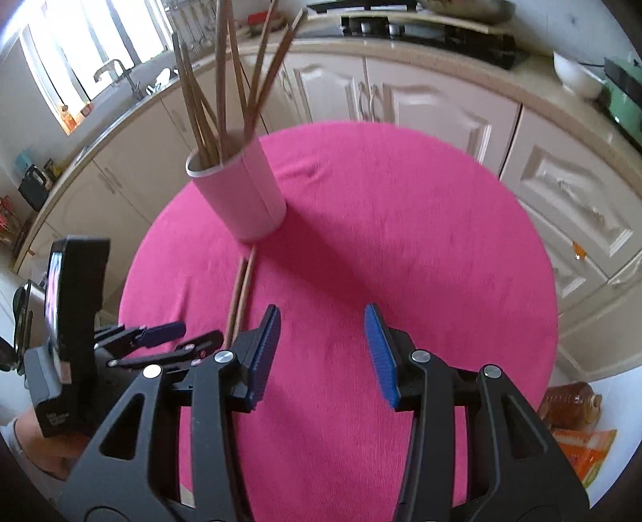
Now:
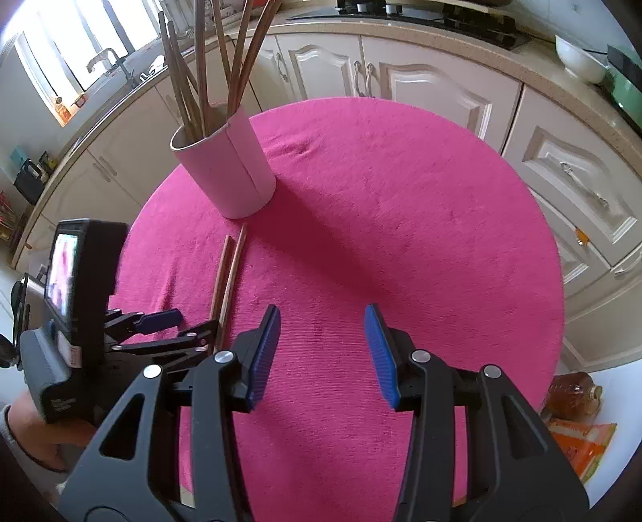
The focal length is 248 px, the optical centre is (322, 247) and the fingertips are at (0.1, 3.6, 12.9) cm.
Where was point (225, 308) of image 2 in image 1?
[238, 326]
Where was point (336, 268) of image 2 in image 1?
[345, 290]
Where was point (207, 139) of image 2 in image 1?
[223, 167]
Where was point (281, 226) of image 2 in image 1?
[292, 250]
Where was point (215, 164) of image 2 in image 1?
[230, 189]
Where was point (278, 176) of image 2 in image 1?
[288, 200]
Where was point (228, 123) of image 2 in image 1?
[243, 151]
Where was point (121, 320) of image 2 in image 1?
[123, 335]
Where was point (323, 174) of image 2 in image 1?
[331, 198]
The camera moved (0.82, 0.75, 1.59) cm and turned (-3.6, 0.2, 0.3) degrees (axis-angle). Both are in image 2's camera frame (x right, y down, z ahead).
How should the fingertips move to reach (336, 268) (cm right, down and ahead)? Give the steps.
In image 1: (345, 290)
Lens distortion: small
With the camera's turn undone = (345, 290) rotated by (3.6, -0.2, -0.3) degrees = (344, 274)
Disparity in x = 344 - 336 = 8 px, too small to triangulate
Depth by eye ≈ 21.5 cm
Right of the camera = (x - centre x) · depth / focal length = (336 - 322) · 21.5 / 248 = 1.2 cm
Down from the camera = (y - centre y) · depth / focal length = (268 - 247) · 21.5 / 248 = 1.8 cm
From the fingertips = (right, down, depth) - fingertips = (1.2, 1.8, 21.5) - (0.1, 3.6, 12.9) = (1.1, -1.8, 8.6) cm
If I closed now, would that point be between the fingertips? no
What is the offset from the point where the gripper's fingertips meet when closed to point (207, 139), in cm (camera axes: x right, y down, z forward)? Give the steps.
In image 1: (223, 167)
Lens distortion: too large to triangulate
Depth by eye ≈ 17.6 cm
Right of the camera ≈ -9.6 cm
Down from the camera ≈ -9.0 cm
From the fingertips = (right, down, depth) - fingertips = (-9.6, -9.0, 17.6) - (0.1, 3.6, 12.9) = (-9.7, -12.6, 4.7) cm
If I closed now, would that point be between the fingertips? no
